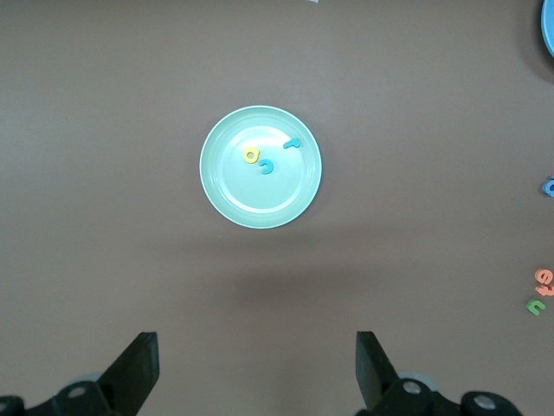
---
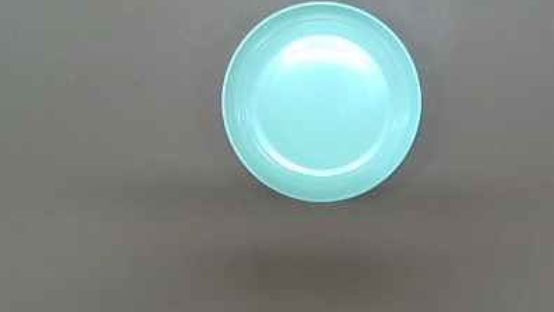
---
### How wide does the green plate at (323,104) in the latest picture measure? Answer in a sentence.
In reality, the green plate at (323,104) in the latest picture is 0.201 m wide.

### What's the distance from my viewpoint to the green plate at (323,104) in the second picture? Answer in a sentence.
The depth at the green plate at (323,104) in the second picture is 0.562 m.

